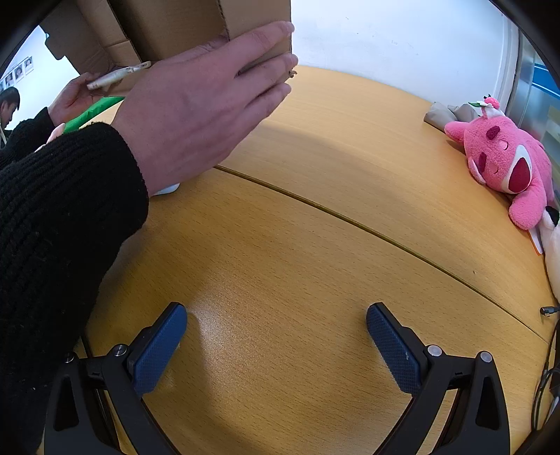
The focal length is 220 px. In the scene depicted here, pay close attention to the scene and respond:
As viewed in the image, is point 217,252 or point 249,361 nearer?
point 249,361

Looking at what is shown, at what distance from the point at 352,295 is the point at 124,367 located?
0.116 m

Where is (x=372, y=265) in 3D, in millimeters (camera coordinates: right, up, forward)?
(59, -19, 121)

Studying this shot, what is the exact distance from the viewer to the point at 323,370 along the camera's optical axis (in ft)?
0.298

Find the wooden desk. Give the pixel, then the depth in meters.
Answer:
(315,245), 0.130 meters

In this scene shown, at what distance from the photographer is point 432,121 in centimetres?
25.7

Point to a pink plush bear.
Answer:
(504, 161)

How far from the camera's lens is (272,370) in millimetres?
90

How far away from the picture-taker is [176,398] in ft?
0.262

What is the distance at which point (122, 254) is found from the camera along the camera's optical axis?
0.132 m

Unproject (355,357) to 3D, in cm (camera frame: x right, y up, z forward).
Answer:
(4.2, -6.4, 9.3)

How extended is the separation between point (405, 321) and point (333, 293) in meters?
0.049

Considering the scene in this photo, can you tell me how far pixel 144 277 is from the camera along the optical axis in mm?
122

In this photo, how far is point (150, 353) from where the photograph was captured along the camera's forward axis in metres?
0.065

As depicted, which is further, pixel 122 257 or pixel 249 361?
pixel 122 257

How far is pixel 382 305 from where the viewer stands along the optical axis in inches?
3.73

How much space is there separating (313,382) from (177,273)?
10.0cm

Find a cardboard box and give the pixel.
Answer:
(182, 31)

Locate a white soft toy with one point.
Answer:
[552, 245]

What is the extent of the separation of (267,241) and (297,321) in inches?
2.06

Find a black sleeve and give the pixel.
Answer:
(59, 217)
